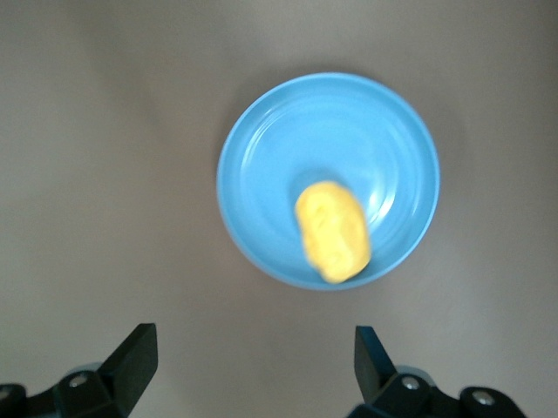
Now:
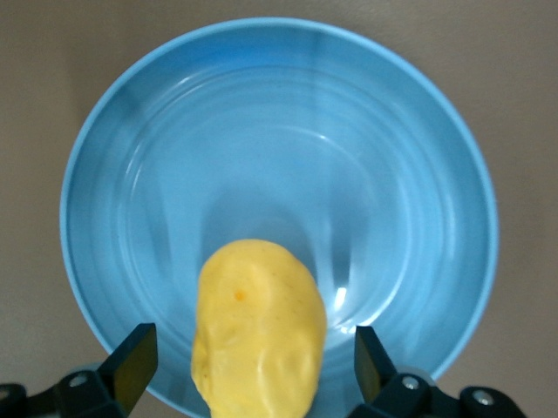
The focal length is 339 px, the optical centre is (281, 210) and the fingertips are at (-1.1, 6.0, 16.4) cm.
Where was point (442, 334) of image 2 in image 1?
[425, 206]
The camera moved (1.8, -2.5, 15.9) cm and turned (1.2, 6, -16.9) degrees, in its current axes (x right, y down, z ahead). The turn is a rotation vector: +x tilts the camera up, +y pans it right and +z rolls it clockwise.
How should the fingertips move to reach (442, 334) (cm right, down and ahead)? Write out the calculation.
Match in image 1: (425, 206)
Lens distortion: small
With the camera's turn undone = (425, 206) rotated by (-1.2, -6, 16.9) degrees = (380, 248)
Parallax in y = 248 − 334 = -86 px
Pixels from centre = 248 − 210 = 38 px
Depth = (focal length × move down − pixels from centre × move ahead) ÷ parallax = (339 × (-2.5) − 38 × 15.9) ÷ (-86) = (-847.5 − 604.2) ÷ (-86) = -1451.7 ÷ (-86) = 16.9 cm
Right of the camera = (x − centre x) × depth ÷ focal length = (442 − 281) × 16.9 ÷ 339 = 8.0 cm
Down from the camera = (y − centre y) × depth ÷ focal length = (334 − 210) × 16.9 ÷ 339 = 6.2 cm
From the fingertips = (right, down, depth) − fingertips = (8.0, 6.2, 16.9) − (-1.1, 6.0, 16.4) = (9.1, 0.2, 0.5) cm
Between the fingers? no
